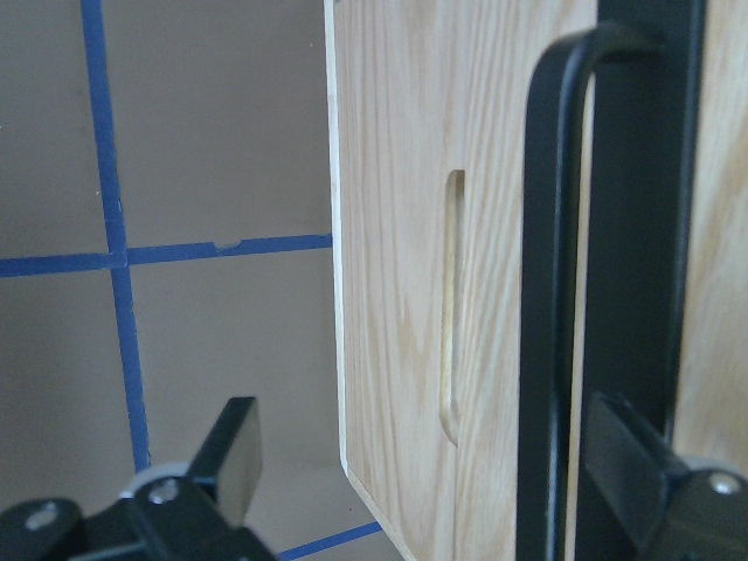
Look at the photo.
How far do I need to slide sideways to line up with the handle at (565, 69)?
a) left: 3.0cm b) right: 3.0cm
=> b) right: 3.0cm
